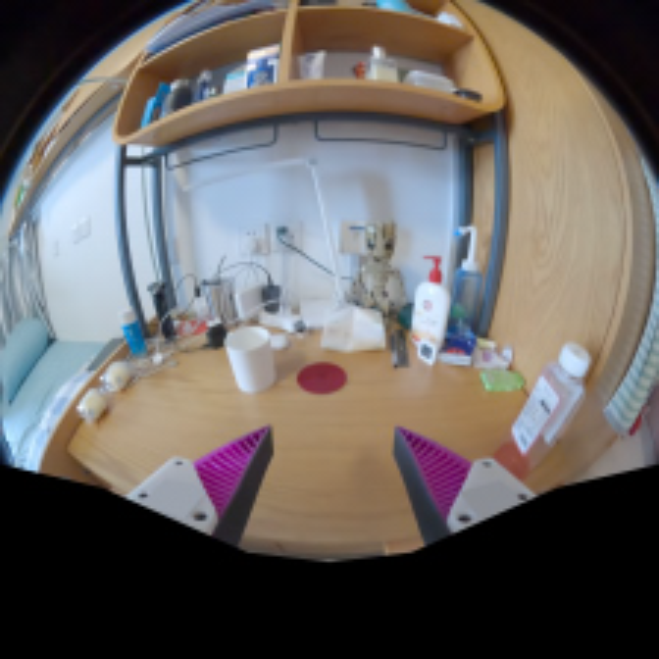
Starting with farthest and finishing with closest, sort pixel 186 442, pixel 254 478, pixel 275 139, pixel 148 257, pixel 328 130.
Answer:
pixel 148 257
pixel 328 130
pixel 275 139
pixel 186 442
pixel 254 478

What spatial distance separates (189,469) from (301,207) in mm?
628

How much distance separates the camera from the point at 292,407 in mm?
388

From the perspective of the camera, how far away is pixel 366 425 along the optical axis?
0.352 meters

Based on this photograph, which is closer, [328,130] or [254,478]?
[254,478]

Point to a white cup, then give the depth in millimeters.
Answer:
(254, 360), 383 millimeters

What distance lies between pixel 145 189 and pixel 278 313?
55.9 cm

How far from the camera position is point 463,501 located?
0.068 meters

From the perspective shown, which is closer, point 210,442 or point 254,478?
point 254,478

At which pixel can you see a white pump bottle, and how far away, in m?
[433,307], 0.460 m

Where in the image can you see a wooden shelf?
[310, 104]

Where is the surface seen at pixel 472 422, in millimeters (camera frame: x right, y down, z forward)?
(219, 145, 335)

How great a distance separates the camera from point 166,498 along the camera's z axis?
0.206 feet

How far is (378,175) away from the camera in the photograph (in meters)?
0.555

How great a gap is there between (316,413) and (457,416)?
221 millimetres

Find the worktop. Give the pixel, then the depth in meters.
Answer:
[330,413], 0.375 meters

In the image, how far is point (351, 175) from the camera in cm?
55.7

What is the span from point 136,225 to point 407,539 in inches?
37.31

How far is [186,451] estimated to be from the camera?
0.297m

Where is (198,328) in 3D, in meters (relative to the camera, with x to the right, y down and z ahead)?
(-0.348, -0.001, 0.618)

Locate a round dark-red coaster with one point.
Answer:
[322,378]

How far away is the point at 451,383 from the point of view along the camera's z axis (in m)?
0.419
